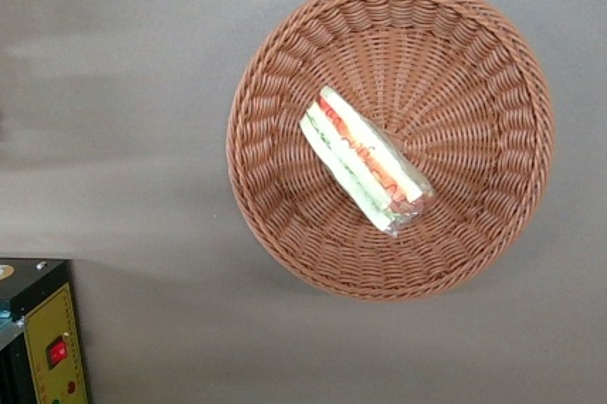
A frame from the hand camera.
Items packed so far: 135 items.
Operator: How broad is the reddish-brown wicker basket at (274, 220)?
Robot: 0.292 metres
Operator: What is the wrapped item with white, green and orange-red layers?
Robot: A wrapped sandwich.
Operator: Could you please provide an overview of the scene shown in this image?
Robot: The image shows a round, reddish-brown wicker basket on a plain grey surface, with a wrapped sandwich lying inside it. At the lower left, part of a black and gold device with a red switch is visible.
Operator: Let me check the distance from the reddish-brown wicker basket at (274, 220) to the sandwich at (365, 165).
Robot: 0.123 metres
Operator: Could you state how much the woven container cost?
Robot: The price of the woven container cannot be determined from the image.
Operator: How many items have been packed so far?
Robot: A total of 135 items have been packed so far.
